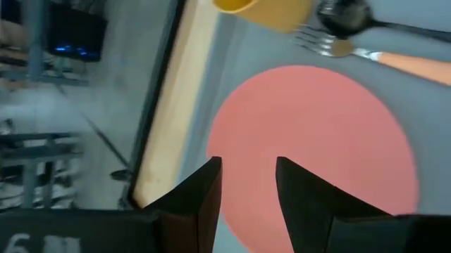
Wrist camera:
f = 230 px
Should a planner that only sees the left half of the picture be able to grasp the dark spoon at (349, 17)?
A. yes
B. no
B.
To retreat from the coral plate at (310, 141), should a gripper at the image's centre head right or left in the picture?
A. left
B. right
A.
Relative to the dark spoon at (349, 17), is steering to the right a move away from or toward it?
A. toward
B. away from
A.
